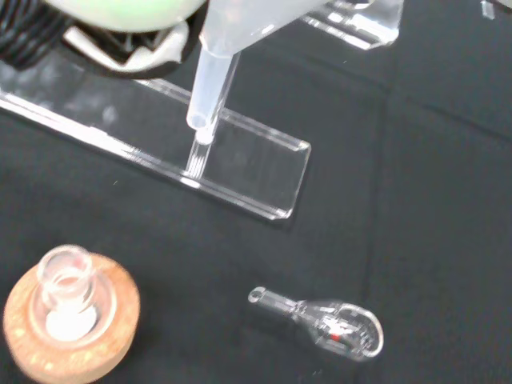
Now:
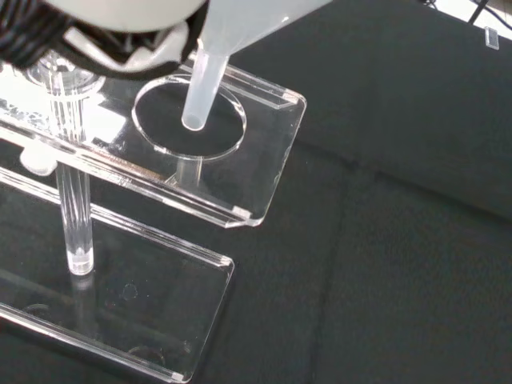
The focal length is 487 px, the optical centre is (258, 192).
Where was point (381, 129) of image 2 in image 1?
[407, 67]
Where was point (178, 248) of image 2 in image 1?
[267, 136]
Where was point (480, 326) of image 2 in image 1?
[491, 204]
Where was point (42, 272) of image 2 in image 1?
[176, 141]
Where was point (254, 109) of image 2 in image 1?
out of view
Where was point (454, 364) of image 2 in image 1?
[474, 226]
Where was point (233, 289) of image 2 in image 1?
[310, 164]
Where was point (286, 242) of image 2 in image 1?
[344, 138]
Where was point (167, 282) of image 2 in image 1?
[263, 155]
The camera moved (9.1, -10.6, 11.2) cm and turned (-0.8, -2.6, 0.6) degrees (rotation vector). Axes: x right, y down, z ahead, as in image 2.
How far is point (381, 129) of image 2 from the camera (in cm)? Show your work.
Same point in image 1: (407, 67)
Lens distortion: small
With the camera's turn undone = (407, 67) rotated by (0.8, 2.6, -0.6) degrees = (431, 56)
Disparity in y = 56 − 129 = -73 px
Pixels from centre = 56 − 192 = -136 px
Depth = (focal length × move down − pixels from centre × move ahead) / disparity = (487 × (-10.6) − (-136) × 11.2) / (-73) = (-5162.2 − (-1523.2)) / (-73) = -3639 / (-73) = 49.8 cm
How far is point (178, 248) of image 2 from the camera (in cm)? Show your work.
Same point in image 1: (267, 136)
Lens distortion: small
With the camera's turn undone = (267, 136) rotated by (0.8, 2.6, -0.6) degrees = (289, 129)
Disparity in y = 129 − 248 = -119 px
Pixels from centre = 129 − 192 = -63 px
Depth = (focal length × move down − pixels from centre × move ahead) / disparity = (487 × (-10.6) − (-63) × 11.2) / (-119) = (-5162.2 − (-705.6)) / (-119) = -4456.6 / (-119) = 37.5 cm
